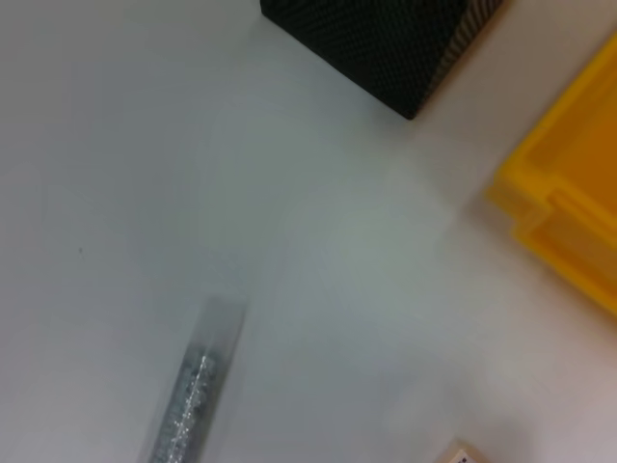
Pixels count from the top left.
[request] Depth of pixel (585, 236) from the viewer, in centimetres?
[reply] 15.5 cm
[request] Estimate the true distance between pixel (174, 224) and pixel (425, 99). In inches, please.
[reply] 3.9 in
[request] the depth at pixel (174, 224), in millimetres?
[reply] 208 mm
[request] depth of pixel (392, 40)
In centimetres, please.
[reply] 17.7 cm
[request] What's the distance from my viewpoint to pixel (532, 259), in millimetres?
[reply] 206 mm
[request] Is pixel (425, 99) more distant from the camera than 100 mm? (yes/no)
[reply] yes
